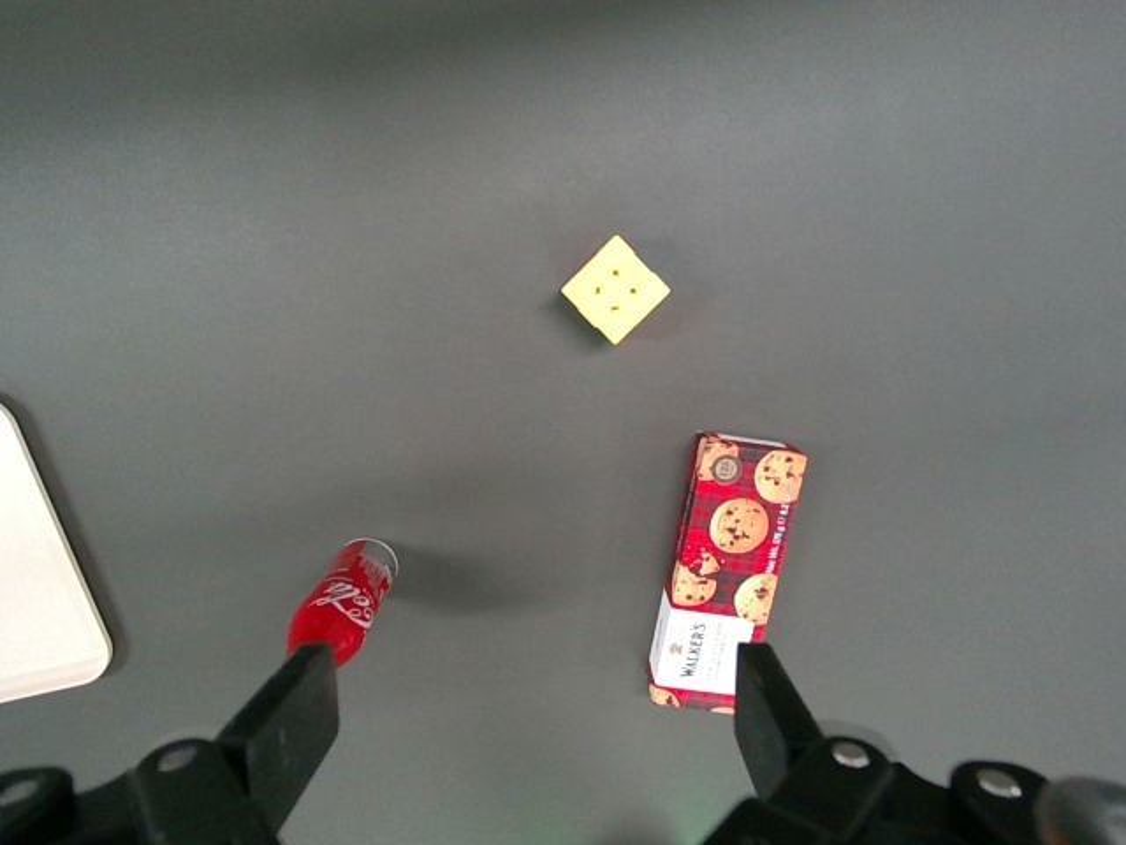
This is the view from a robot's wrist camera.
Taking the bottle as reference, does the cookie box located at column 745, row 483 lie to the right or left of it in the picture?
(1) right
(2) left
(1)
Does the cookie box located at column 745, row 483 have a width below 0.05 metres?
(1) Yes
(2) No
(2)
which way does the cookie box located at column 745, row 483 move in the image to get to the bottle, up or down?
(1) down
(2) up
(1)
